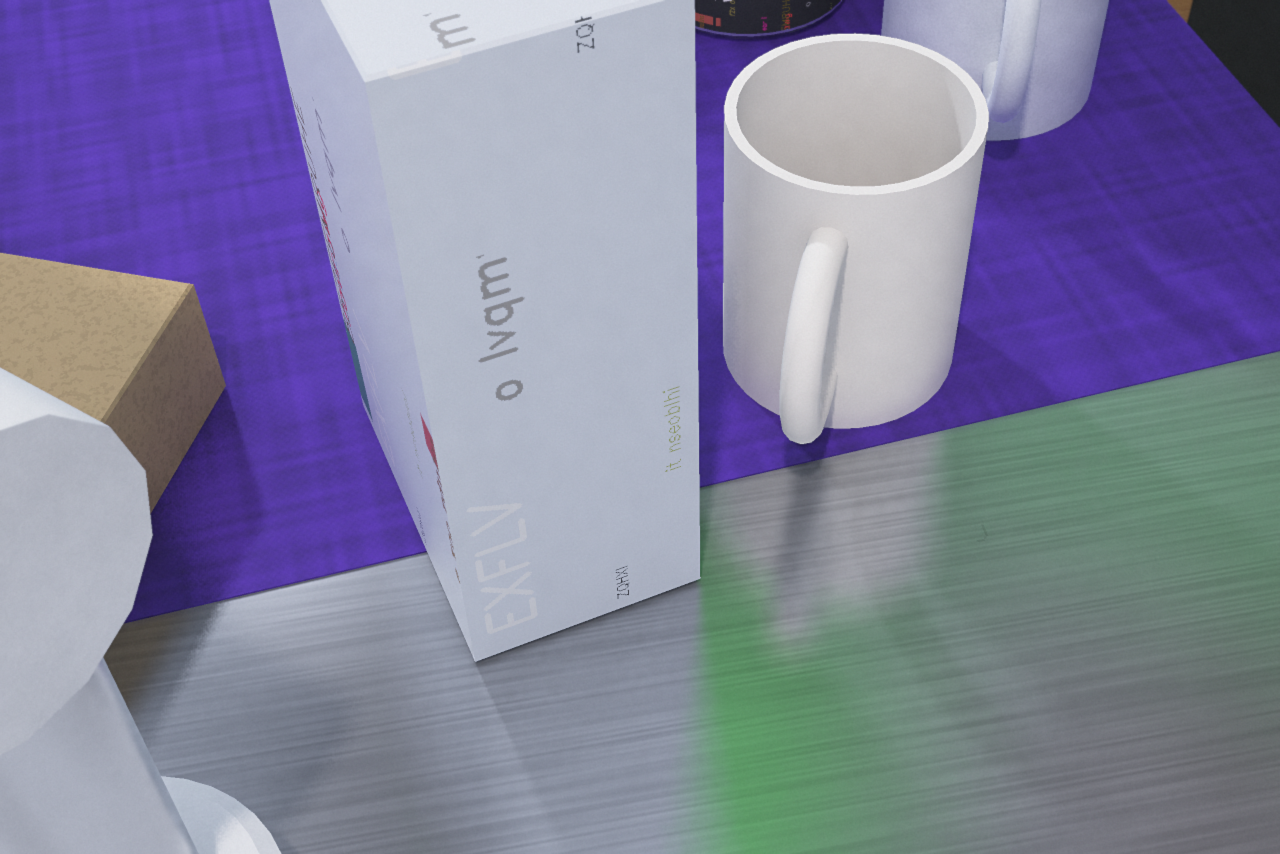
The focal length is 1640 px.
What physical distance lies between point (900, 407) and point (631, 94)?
0.580 feet

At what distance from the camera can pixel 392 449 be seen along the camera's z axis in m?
0.43

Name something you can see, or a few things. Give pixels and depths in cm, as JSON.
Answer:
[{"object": "mug", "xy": [847, 232], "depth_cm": 40.1}]

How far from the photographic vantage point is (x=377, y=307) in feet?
1.18

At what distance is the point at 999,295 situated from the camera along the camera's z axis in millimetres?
488

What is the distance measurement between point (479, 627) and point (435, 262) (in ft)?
0.38

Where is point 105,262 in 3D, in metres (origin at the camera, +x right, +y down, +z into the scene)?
(-0.166, -0.051, 0.511)

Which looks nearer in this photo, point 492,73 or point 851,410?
point 492,73

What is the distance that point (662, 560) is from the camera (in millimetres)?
408

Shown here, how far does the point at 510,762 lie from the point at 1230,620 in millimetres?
181

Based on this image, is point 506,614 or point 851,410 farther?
point 851,410

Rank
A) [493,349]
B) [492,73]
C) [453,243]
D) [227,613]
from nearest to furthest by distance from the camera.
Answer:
[492,73], [453,243], [493,349], [227,613]

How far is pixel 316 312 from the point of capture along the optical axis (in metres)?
0.49

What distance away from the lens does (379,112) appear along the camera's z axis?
11.11 inches

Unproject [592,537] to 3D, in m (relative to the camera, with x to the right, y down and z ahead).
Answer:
(-0.011, 0.026, 0.390)

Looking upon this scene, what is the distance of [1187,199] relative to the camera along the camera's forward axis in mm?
514

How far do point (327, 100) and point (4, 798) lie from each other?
14.8 cm

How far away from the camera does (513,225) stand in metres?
0.31
